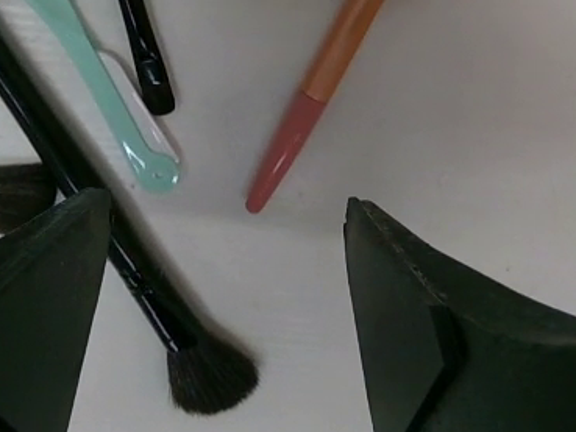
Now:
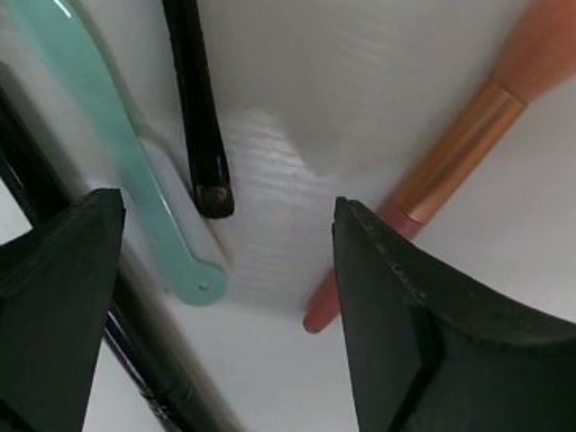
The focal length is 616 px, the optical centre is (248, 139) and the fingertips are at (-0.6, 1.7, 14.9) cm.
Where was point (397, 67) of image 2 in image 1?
out of view
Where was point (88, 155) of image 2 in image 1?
[59, 67]
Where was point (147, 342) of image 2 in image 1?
[118, 225]
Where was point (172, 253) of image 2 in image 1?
[132, 147]
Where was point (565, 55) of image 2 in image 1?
out of view
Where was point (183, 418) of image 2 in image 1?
[156, 298]
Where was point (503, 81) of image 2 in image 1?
out of view
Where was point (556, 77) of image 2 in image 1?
out of view
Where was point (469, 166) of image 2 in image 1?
[351, 49]
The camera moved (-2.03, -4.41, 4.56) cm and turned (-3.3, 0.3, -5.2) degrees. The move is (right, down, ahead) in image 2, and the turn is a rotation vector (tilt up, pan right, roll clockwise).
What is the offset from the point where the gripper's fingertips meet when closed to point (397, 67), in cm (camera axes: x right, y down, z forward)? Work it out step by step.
In image 1: out of view, so can't triangulate
Depth by eye ≈ 14.6 cm
Right of the camera = (x - centre x) * depth / focal length = (397 - 248) * 14.6 / 616 = 3.5 cm
Down from the camera = (y - centre y) * depth / focal length = (67 - 139) * 14.6 / 616 = -1.7 cm
From the fingertips = (right, down, depth) - fingertips = (3.5, -1.7, 14.6) - (-0.6, 1.7, 14.9) = (4.1, -3.4, -0.3) cm
Between the fingers? no
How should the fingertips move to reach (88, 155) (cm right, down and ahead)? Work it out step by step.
In image 1: (59, 67)
Lens distortion: small
Corrected for the turn = (59, 67) rotated by (3.3, -0.3, 5.2) degrees = (63, 13)
Disparity in y = 13 - 155 = -142 px
Pixels from centre = 13 - 139 = -126 px
Depth = (focal length * move down - pixels from centre * move ahead) / disparity = (616 * (-4.41) - (-126) * 4.56) / (-142) = (-2716.56 - (-574.56)) / (-142) = -2142 / (-142) = 15.1 cm
Right of the camera = (x - centre x) * depth / focal length = (88 - 248) * 15.1 / 616 = -3.9 cm
Down from the camera = (y - centre y) * depth / focal length = (155 - 139) * 15.1 / 616 = 0.4 cm
From the fingertips = (right, down, depth) - fingertips = (-3.9, 0.4, 15.1) - (-0.6, 1.7, 14.9) = (-3.3, -1.3, 0.2) cm
Between the fingers? maybe
